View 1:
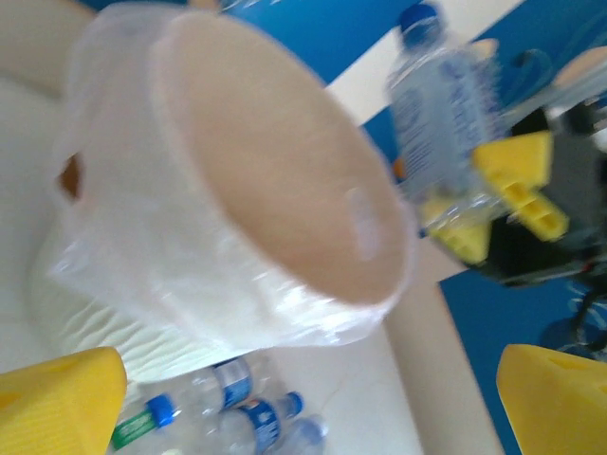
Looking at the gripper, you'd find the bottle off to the right in this shot.
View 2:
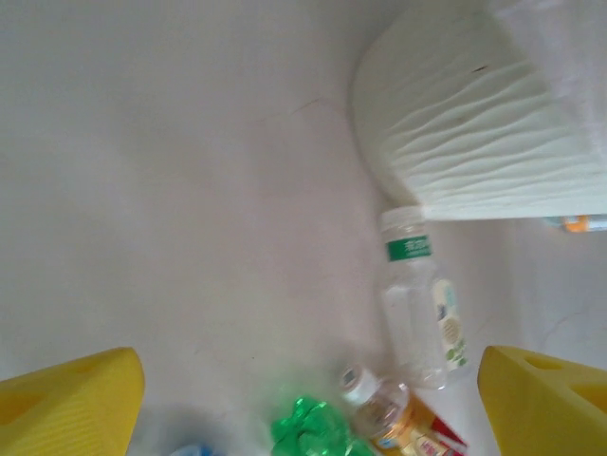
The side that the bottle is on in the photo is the right.
